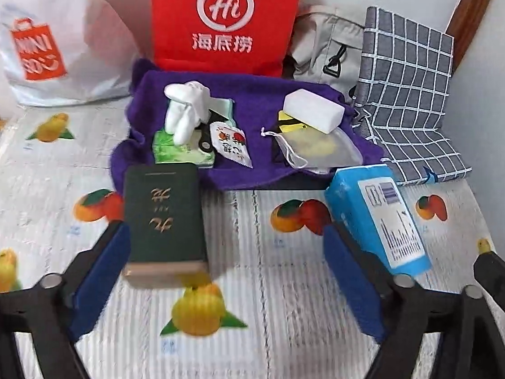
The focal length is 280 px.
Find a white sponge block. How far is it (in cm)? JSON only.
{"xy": [305, 106], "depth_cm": 38.8}
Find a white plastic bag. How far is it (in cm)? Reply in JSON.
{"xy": [63, 43], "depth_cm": 30.3}
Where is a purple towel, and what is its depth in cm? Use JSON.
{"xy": [257, 98], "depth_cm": 47.1}
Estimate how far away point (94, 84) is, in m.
0.389
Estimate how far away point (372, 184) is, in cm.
30.5
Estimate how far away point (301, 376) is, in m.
0.206
